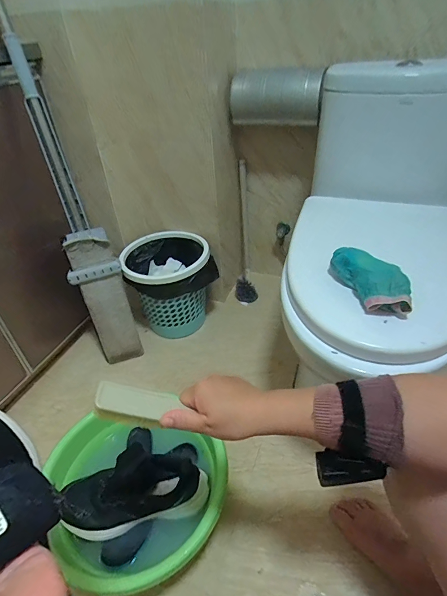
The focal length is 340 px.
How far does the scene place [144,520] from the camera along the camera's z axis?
2.135 feet

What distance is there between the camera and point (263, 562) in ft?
2.117

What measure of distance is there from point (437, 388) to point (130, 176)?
909 mm

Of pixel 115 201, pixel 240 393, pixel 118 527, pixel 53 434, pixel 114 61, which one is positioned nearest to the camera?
pixel 240 393

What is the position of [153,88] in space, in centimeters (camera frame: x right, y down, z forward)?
(-17.5, -52.1, 84.8)

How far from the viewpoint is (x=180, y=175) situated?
38.45 inches

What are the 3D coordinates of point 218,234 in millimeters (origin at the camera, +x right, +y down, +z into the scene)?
(-15, -203, 1090)

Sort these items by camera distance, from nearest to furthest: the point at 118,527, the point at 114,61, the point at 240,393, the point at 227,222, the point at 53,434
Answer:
the point at 240,393, the point at 118,527, the point at 114,61, the point at 53,434, the point at 227,222

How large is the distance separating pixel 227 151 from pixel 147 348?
2.144ft

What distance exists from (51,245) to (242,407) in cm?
72.9

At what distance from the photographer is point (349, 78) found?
718 mm

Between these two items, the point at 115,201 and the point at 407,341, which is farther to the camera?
the point at 407,341

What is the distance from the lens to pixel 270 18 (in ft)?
2.948

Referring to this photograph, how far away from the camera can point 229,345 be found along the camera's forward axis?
3.524ft

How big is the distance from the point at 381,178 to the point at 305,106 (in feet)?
1.324

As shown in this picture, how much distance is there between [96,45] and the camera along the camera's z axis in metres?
0.777

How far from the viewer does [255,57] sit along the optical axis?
3.500 ft

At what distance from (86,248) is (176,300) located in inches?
11.27

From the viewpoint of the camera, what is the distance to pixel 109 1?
0.730 meters

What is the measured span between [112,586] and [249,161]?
1.119m

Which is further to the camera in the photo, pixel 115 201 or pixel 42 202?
pixel 115 201

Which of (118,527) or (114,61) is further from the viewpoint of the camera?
(114,61)

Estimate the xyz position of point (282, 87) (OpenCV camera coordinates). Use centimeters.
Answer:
(15.1, -53.8, 87.1)
